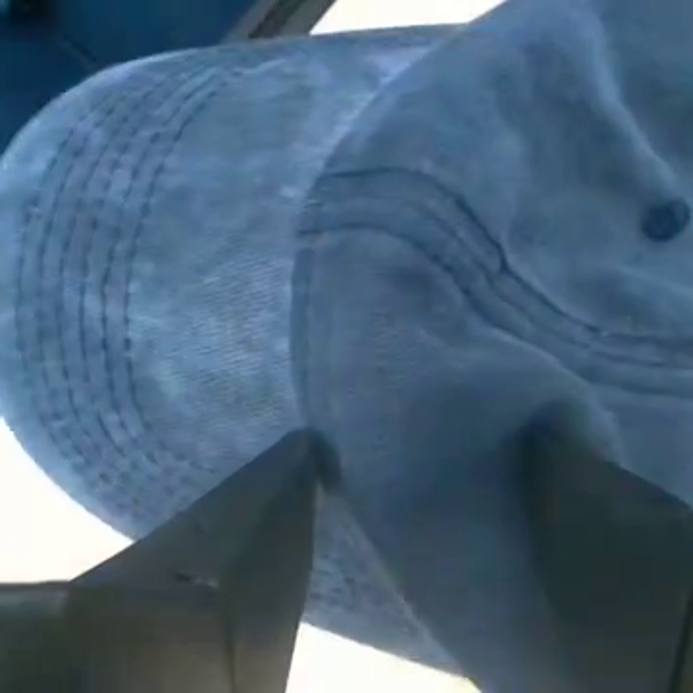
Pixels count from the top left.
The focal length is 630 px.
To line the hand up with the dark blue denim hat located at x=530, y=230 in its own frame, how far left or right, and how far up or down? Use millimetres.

15 mm right, 38 mm up

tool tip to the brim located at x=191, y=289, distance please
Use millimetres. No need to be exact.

about 50 mm

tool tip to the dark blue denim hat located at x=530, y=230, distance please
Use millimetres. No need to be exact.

about 42 mm

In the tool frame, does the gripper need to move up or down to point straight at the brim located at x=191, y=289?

up

